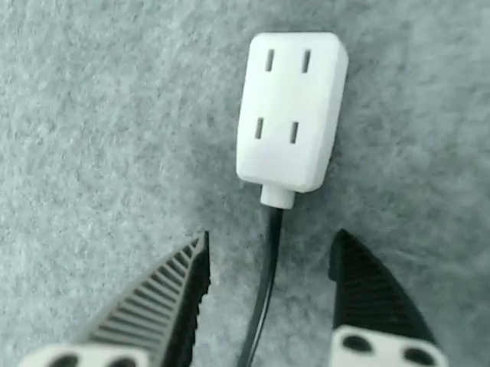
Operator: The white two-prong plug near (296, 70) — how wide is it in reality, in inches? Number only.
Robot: 1.3
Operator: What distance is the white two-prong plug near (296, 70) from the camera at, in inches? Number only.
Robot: 4.6
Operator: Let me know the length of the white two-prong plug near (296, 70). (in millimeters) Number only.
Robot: 61
